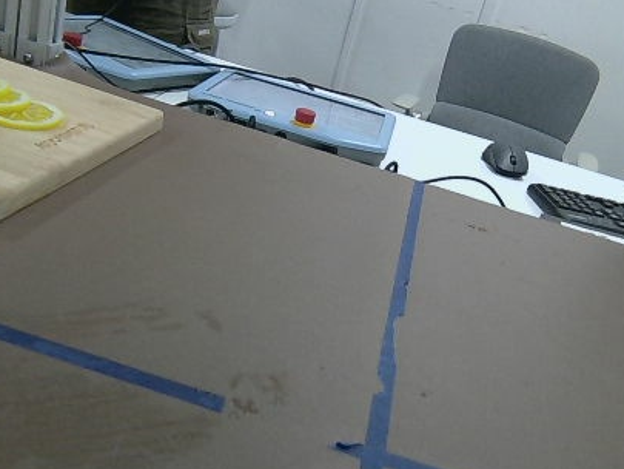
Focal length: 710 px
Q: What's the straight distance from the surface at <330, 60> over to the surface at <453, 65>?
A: 2 ft.
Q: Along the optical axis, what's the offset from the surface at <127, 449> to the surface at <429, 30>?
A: 7 ft.
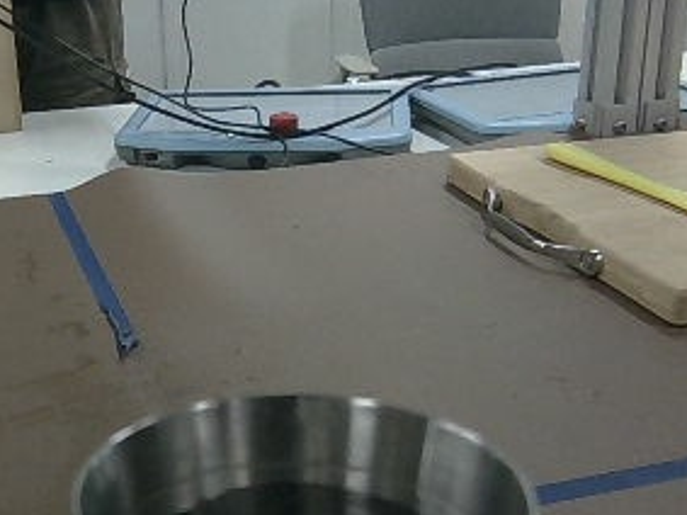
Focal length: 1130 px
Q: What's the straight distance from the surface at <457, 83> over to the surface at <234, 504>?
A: 4 ft.
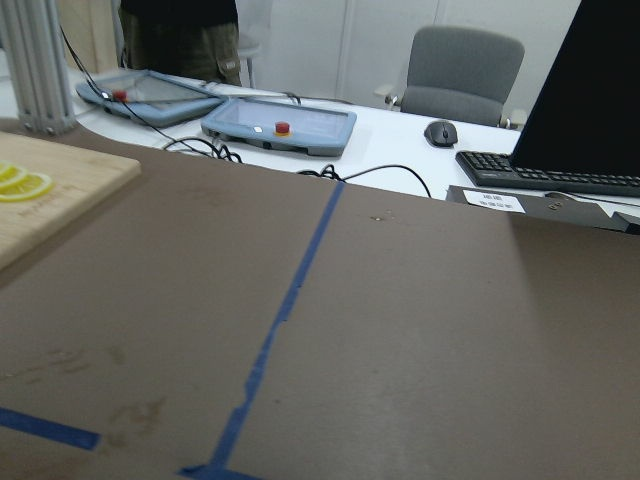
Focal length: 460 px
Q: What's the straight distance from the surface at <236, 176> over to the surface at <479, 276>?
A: 1 ft.
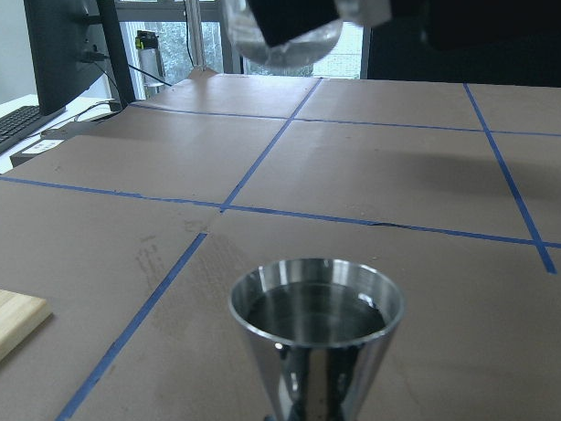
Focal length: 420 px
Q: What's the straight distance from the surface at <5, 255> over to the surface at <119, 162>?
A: 1 ft.
